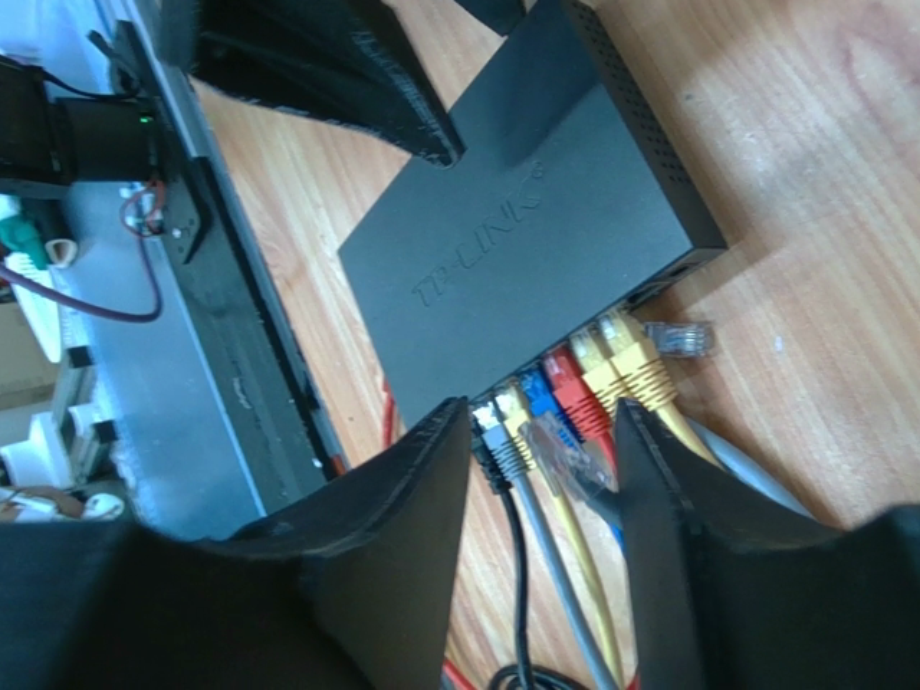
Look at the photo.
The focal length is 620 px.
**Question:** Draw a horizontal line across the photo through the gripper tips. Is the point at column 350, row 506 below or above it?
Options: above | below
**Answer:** below

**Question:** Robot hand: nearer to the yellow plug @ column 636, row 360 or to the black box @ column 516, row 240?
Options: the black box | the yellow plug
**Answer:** the yellow plug

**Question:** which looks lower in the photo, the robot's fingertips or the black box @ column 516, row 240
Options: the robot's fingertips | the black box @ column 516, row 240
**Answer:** the robot's fingertips

